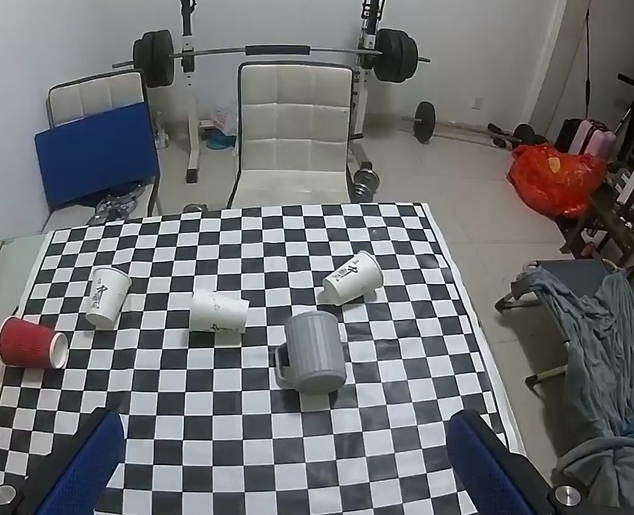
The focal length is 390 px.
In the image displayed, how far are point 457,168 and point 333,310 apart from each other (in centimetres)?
214.8

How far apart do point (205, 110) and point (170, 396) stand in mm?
2201

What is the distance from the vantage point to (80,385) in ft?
1.73

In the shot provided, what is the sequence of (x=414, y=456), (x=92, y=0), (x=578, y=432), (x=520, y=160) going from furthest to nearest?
(x=520, y=160)
(x=92, y=0)
(x=578, y=432)
(x=414, y=456)

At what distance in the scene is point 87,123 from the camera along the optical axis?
46.76 inches

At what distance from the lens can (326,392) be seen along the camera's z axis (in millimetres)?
573

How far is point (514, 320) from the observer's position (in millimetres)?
1638

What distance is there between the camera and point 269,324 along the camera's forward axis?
652 millimetres

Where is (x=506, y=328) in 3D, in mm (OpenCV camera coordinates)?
(869, 300, 1604)

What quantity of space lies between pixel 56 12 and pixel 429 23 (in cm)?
214.1

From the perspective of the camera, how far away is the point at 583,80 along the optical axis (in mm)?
2501

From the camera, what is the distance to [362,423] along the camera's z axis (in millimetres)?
545

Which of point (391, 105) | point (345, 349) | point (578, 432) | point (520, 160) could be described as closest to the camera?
point (345, 349)

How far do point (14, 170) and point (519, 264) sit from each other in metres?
2.30

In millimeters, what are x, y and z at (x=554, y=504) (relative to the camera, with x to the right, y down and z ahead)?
(57, 55, 64)

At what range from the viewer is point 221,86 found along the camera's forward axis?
2.24 metres

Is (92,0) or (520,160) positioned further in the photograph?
(520,160)

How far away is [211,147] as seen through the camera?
237.2cm

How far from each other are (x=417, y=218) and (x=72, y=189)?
3.996 ft

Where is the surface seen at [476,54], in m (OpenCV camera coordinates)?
(1.167, -1.485, 2.368)

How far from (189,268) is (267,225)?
0.19m

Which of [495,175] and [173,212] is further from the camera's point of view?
[495,175]

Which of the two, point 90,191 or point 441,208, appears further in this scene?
point 441,208
